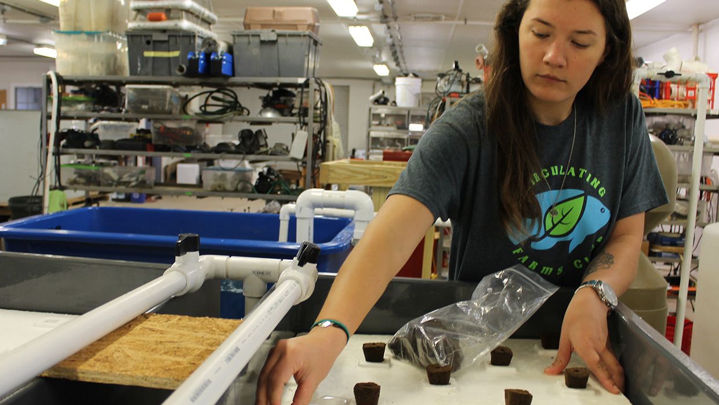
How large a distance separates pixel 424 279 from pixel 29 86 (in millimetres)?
14579

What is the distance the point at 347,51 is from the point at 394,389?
10760mm

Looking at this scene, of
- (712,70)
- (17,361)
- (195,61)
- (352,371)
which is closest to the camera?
(17,361)

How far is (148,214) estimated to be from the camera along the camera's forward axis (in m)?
3.02

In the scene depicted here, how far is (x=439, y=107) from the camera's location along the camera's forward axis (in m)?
5.08

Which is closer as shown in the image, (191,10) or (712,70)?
(191,10)

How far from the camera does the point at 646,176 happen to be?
48.3 inches

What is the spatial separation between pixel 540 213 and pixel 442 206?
0.22 m

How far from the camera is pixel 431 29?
9159 millimetres

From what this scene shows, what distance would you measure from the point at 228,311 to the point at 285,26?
3.56 meters

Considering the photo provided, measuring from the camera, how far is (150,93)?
4.62m

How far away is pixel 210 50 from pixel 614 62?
3826 mm

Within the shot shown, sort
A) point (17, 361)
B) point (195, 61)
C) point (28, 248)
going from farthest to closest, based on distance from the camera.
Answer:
point (195, 61) > point (28, 248) > point (17, 361)

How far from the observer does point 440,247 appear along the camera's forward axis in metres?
3.85

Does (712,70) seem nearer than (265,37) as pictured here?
No

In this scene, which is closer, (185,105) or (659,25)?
(185,105)

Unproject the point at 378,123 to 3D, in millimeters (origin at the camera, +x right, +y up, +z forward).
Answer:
(308, 1302, 9608)

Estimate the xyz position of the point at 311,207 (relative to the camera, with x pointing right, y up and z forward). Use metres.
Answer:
(-0.18, -0.02, 2.17)

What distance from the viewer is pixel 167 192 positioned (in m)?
4.71

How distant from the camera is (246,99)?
1493cm

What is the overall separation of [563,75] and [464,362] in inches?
21.8

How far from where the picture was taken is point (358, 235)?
213 cm

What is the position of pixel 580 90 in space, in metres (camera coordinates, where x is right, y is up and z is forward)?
(0.47, 0.24, 1.24)
